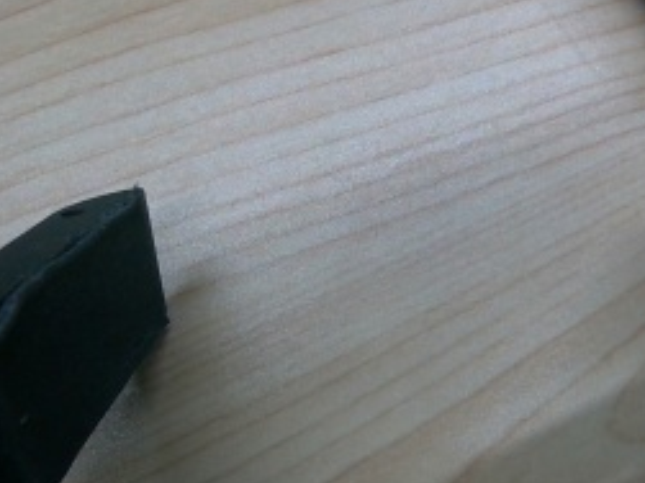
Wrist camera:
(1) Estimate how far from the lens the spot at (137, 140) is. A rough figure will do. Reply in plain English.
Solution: Looking through the camera, the spot at (137, 140) is about 12cm away.
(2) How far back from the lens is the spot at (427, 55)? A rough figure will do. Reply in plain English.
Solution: Seen from the camera, the spot at (427, 55) lies at a depth of 12cm.
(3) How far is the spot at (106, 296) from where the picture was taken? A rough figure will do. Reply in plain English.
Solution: From the look of it, the spot at (106, 296) is 8cm from the camera.
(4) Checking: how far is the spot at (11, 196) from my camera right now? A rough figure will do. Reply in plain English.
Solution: The range from the camera to the spot at (11, 196) is 11cm.
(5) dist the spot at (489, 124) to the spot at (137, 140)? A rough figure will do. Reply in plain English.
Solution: A straight line from the spot at (489, 124) to the spot at (137, 140) would be 7cm long.
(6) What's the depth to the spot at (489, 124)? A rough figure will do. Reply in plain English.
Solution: The depth of the spot at (489, 124) is 11cm.
